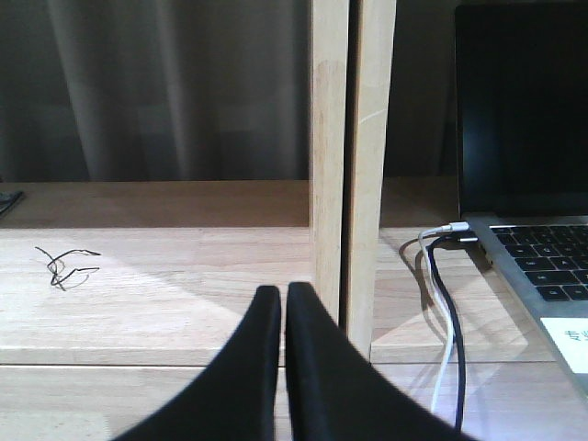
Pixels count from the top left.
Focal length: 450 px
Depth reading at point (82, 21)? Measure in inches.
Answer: approx. 22.7 inches
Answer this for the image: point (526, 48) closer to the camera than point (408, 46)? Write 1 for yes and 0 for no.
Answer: 1
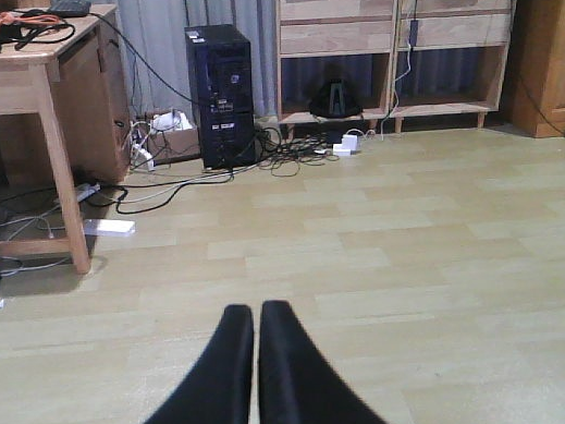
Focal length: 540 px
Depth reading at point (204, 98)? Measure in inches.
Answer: approx. 94.0 inches
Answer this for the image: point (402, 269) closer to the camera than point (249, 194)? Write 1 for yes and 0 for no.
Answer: 1
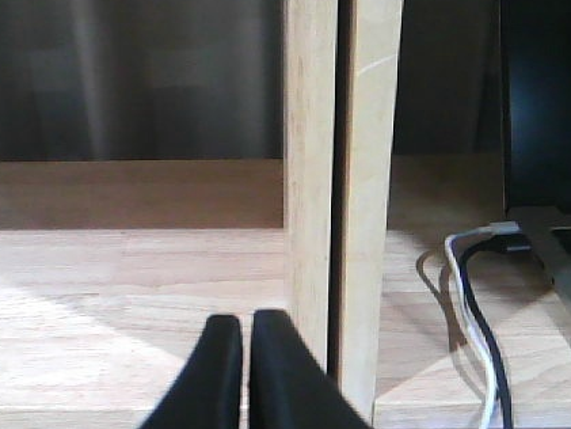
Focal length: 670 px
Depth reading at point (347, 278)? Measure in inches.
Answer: approx. 11.8 inches
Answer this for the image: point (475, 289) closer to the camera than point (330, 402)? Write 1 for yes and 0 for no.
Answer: 0
